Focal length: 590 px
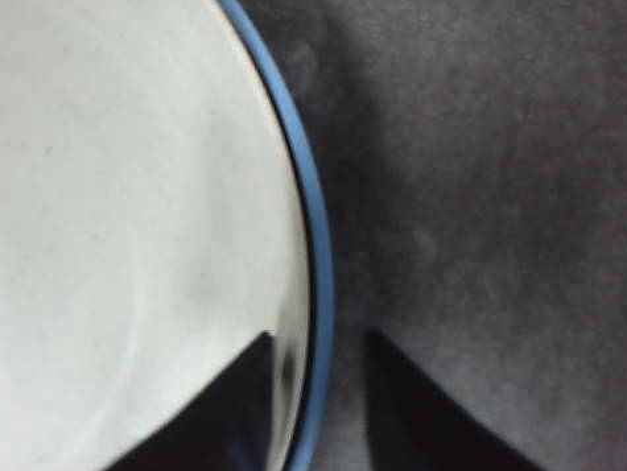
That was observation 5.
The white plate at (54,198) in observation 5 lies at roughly 14 centimeters from the camera.
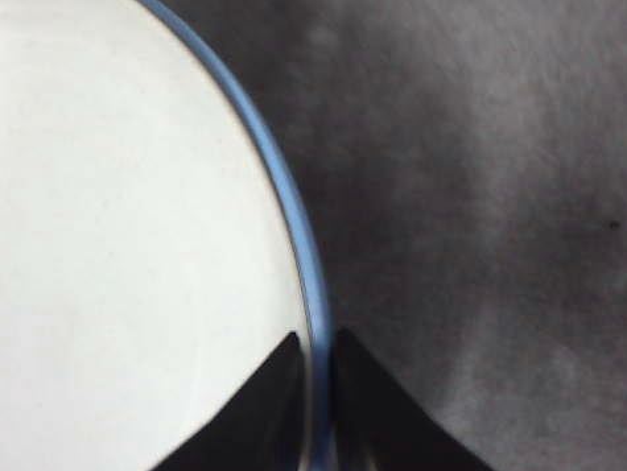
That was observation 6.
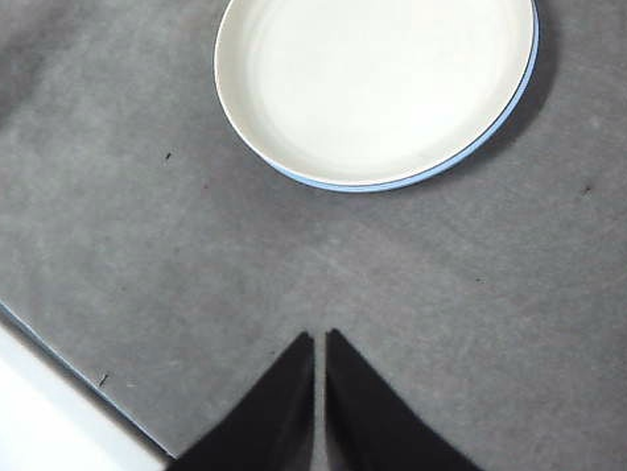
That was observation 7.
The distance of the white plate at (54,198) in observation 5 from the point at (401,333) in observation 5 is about 9 centimeters.
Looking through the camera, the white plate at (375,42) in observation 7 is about 40 centimeters away.
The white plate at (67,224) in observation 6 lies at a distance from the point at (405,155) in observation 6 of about 10 centimeters.
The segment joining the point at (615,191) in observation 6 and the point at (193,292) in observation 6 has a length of 11 centimeters.
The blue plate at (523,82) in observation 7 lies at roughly 33 centimeters from the camera.
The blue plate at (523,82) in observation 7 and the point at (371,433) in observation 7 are 30 centimeters apart.
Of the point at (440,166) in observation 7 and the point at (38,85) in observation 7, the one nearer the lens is the point at (440,166) in observation 7.
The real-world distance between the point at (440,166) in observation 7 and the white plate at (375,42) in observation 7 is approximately 11 centimeters.
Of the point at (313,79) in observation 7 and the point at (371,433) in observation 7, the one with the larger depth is the point at (313,79) in observation 7.
